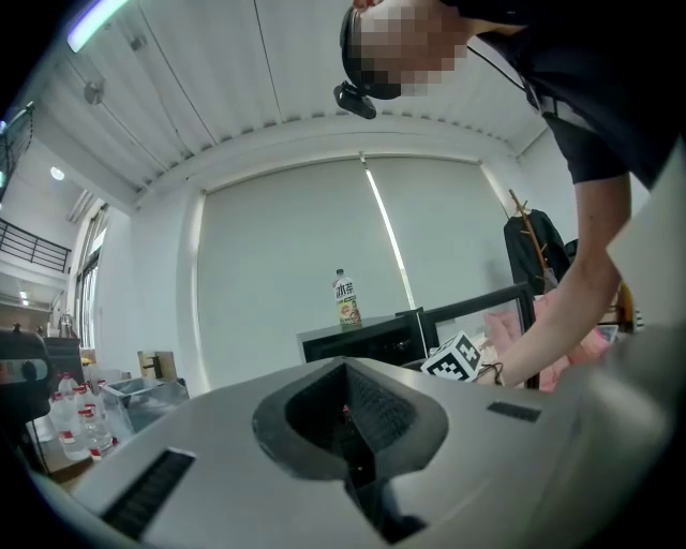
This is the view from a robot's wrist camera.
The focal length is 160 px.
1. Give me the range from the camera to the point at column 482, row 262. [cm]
approximately 134 centimetres
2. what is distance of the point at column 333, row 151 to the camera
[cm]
approximately 147 centimetres
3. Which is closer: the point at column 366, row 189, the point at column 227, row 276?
the point at column 227, row 276
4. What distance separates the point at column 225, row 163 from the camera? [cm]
approximately 131 centimetres
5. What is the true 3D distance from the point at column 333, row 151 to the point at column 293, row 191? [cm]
approximately 64 centimetres
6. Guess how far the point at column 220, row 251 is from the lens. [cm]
approximately 130 centimetres
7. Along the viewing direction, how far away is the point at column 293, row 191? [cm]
approximately 145 centimetres
